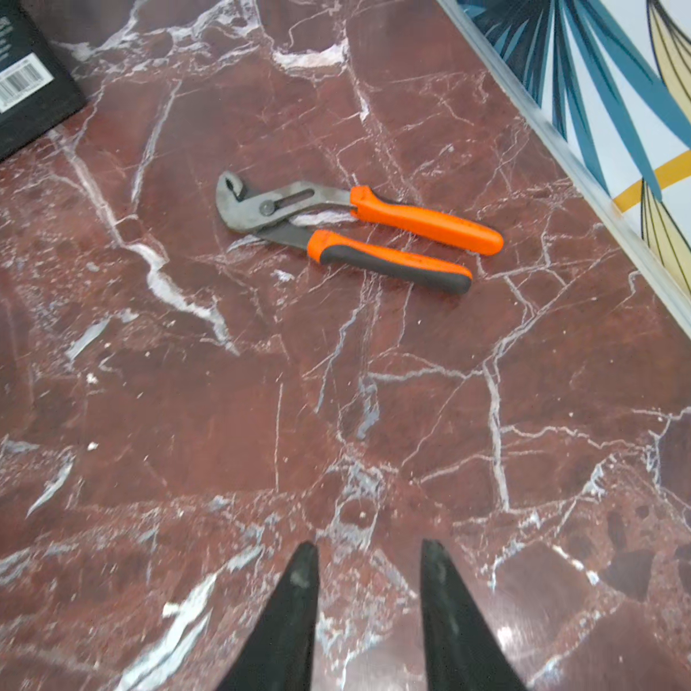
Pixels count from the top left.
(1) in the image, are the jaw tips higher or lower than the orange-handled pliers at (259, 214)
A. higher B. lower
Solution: B
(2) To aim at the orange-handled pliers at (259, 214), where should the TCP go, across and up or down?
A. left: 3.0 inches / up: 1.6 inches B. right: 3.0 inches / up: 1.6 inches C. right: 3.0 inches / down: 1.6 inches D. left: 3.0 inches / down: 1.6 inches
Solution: A
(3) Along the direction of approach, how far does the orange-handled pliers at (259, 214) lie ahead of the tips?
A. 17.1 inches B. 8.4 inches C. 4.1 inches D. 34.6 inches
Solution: B
